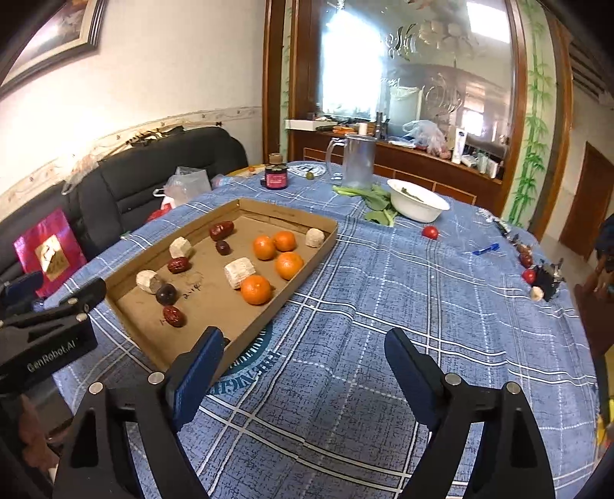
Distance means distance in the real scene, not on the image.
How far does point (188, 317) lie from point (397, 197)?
1.432 feet

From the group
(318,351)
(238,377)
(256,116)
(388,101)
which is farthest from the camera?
(256,116)

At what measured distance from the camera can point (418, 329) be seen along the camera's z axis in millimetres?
242

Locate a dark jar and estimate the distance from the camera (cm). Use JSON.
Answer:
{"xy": [276, 177], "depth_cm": 55.2}

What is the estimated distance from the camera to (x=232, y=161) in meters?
1.328

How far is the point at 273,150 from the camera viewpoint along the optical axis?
1560 millimetres

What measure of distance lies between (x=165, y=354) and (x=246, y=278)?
4.90 inches

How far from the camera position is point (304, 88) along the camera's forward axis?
1173 mm

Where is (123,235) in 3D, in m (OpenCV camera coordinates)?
(-0.858, -0.139, 0.878)

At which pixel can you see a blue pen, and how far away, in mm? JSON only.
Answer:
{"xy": [486, 250], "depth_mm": 384}

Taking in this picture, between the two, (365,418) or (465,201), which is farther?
(465,201)

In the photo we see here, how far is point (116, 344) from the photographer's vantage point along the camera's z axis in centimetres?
19.5

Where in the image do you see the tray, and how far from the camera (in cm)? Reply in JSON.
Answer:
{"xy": [276, 306], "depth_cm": 23.9}

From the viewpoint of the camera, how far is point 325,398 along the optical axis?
0.590 feet

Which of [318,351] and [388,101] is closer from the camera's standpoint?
[318,351]

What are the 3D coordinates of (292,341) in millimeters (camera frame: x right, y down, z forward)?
(-11, 77, 229)

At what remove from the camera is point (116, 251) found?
1.045 ft

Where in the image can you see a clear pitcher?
[359, 161]

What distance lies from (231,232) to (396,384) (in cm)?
33.7

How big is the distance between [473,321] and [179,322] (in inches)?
14.24

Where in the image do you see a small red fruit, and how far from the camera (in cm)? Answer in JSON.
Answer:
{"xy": [430, 232], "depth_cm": 39.7}

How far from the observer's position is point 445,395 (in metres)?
0.061

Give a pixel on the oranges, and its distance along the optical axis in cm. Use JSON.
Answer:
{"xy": [256, 290], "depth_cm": 25.1}
